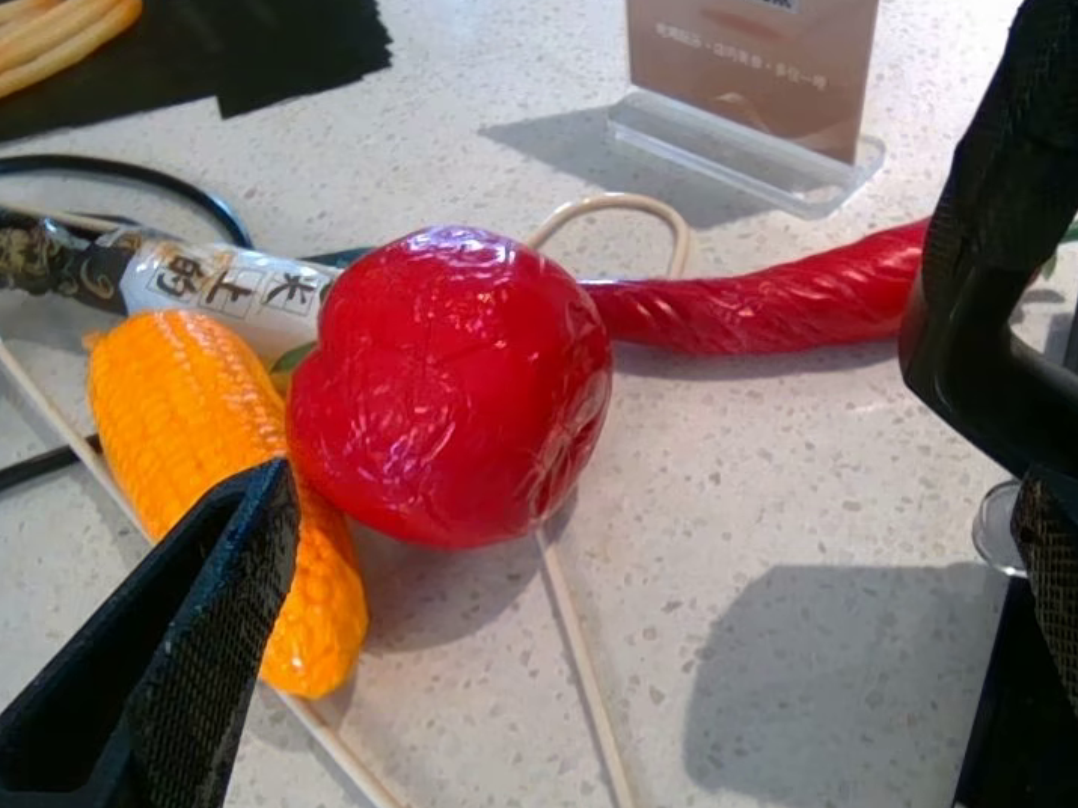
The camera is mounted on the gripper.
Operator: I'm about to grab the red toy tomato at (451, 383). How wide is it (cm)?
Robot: Just about 6.9 cm.
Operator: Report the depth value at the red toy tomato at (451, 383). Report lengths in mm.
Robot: I'd say 210 mm.
